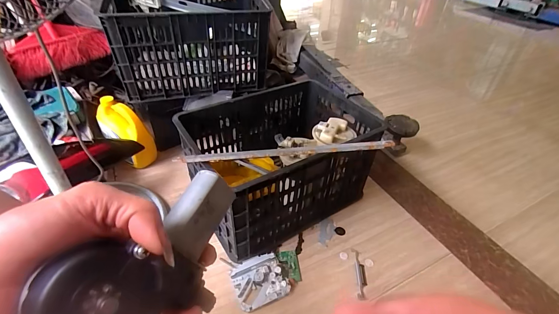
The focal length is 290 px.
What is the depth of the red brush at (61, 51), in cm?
105.4
